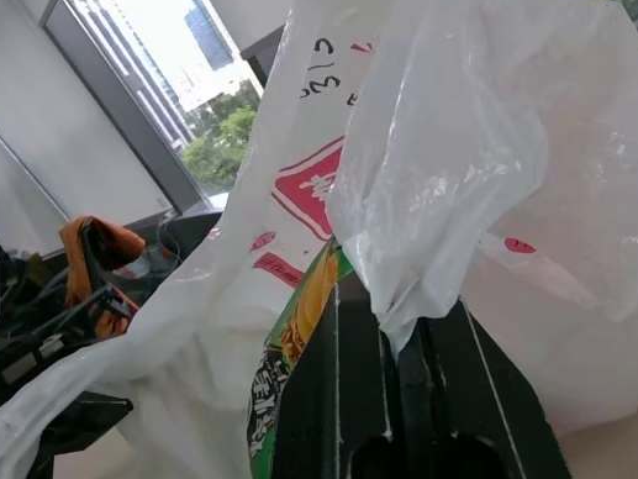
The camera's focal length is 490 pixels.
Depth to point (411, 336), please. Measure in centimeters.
7 cm
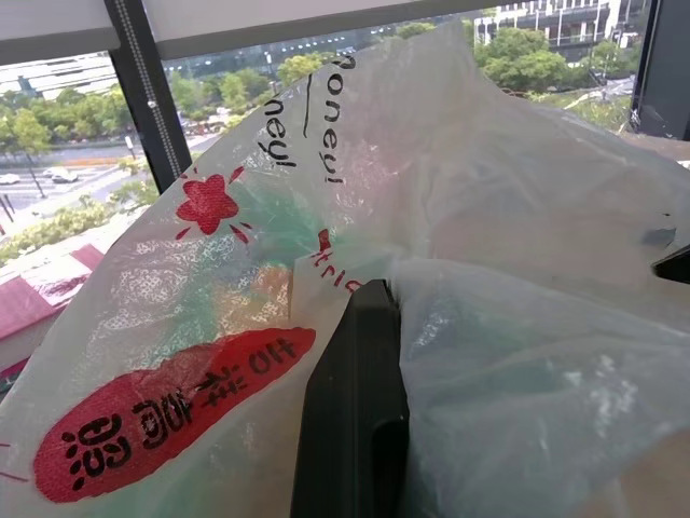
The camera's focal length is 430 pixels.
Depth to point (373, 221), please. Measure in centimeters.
14 cm
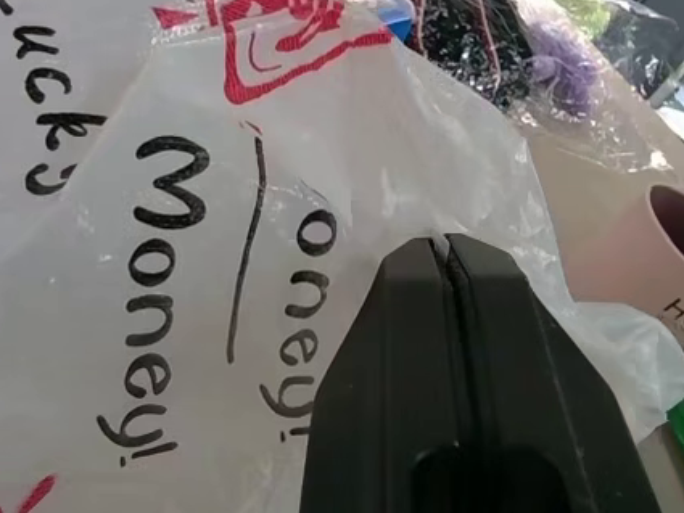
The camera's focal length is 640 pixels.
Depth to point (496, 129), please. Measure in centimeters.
13 cm
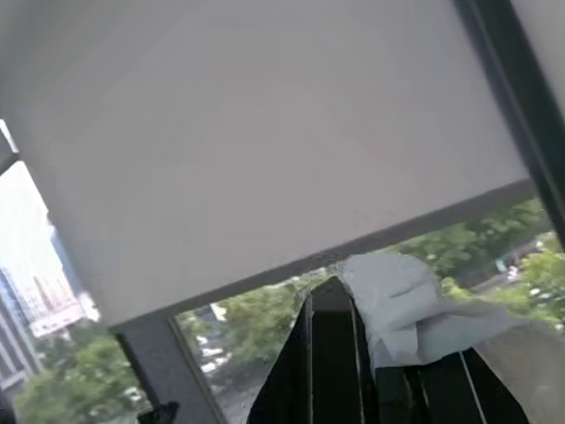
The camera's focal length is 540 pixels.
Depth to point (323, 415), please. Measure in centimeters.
6 cm
